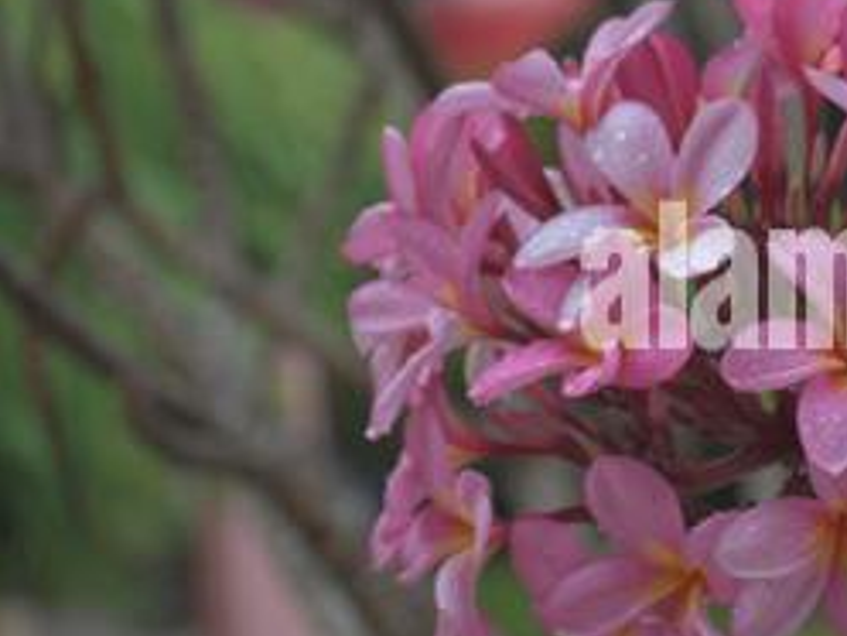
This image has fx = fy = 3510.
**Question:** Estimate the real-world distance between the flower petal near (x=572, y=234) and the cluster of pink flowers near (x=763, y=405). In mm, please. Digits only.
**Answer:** 82

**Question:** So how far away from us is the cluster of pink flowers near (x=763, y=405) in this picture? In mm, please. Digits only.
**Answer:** 966

